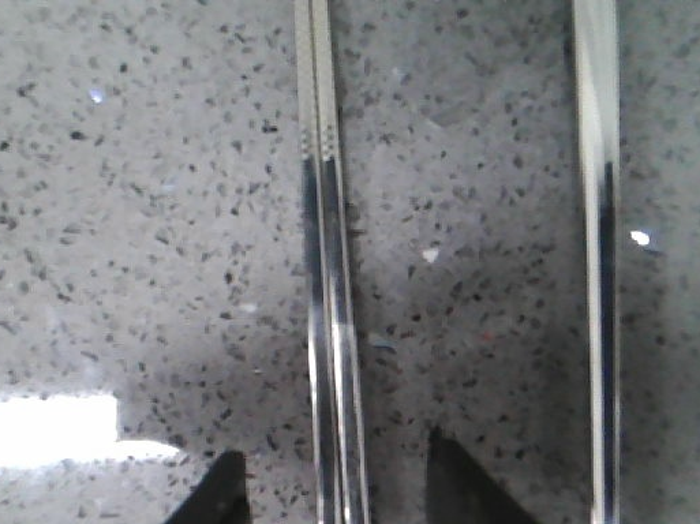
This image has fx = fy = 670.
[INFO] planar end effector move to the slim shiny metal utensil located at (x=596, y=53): 0.053 m to the right and 0.072 m up
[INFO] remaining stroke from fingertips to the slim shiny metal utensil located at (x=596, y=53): 0.055 m
